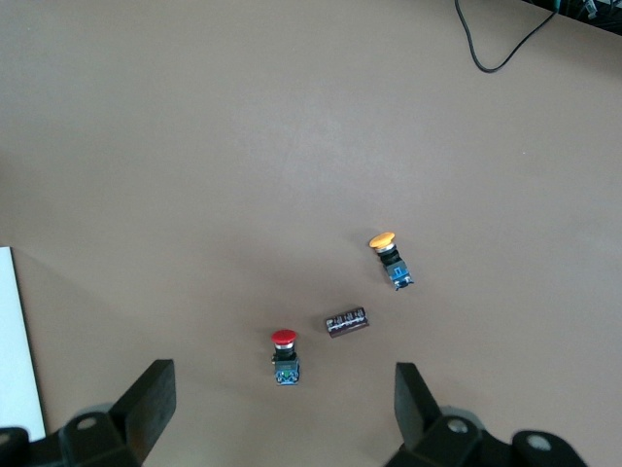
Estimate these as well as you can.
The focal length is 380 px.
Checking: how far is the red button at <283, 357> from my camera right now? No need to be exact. 57 cm.
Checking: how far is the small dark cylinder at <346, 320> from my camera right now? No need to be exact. 56 cm.
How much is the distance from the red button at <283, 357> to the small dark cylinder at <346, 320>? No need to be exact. 11 cm.
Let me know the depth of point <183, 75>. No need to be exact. 56 cm.
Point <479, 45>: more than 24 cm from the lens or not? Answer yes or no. Yes.
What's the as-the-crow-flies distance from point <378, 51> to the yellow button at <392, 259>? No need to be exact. 30 cm.
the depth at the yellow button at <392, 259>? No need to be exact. 54 cm.
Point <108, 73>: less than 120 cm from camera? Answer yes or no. Yes.
